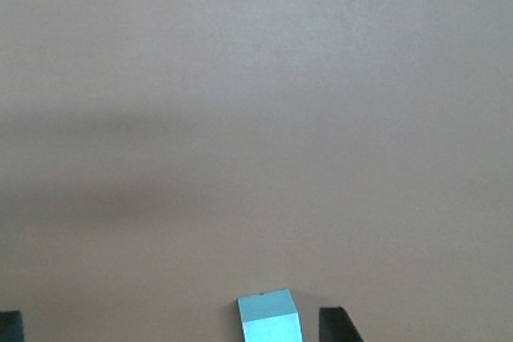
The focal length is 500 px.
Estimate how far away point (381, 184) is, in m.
0.572
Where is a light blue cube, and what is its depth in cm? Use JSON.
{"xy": [271, 321], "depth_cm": 54.0}
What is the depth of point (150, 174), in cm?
56.9
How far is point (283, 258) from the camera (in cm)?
58.5
